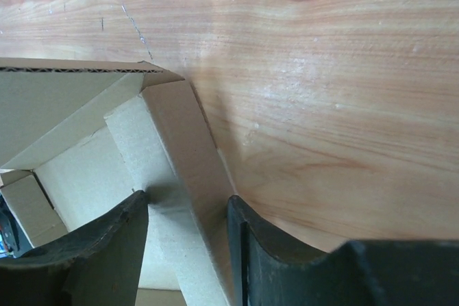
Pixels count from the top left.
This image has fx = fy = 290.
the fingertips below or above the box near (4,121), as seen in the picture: below
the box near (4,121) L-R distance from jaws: left 7.8 cm
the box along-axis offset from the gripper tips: 1.2 cm
